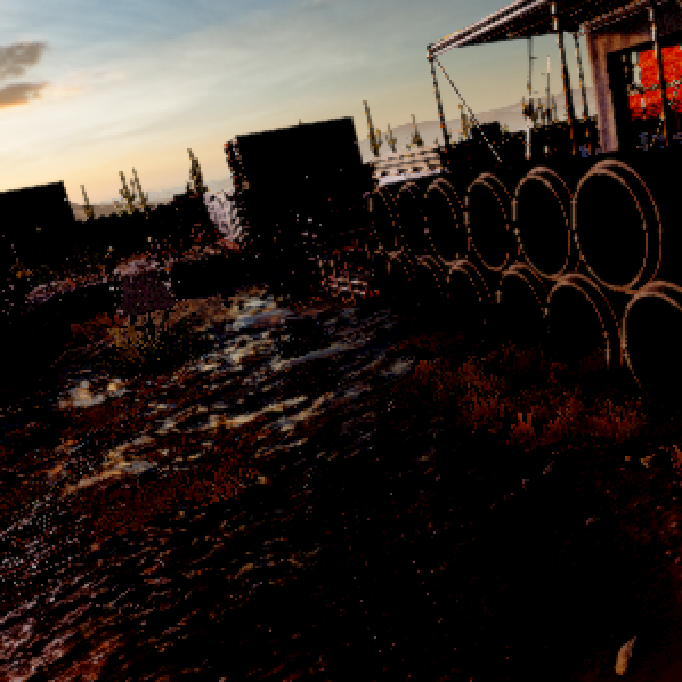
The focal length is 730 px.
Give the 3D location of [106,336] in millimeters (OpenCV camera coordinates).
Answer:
(-5006, -134, 17472)

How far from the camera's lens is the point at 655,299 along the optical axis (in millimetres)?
6295

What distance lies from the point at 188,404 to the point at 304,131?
97.8 ft

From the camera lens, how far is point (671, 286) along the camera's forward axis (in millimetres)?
5746

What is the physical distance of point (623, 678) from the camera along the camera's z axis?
3570 millimetres

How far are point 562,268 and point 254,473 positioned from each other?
3.88m

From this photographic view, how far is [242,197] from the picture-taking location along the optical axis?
3676 centimetres

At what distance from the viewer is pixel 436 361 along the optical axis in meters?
9.09

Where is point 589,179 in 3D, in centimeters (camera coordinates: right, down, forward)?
(233, -151, 643)

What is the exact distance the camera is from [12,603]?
20.1 feet

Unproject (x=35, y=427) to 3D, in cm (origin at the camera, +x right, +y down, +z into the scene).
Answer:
(-429, 124, 1164)

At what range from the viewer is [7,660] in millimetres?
5313

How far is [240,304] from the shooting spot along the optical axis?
1823cm

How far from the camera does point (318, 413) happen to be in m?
8.78

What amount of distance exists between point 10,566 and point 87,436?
11.9 feet
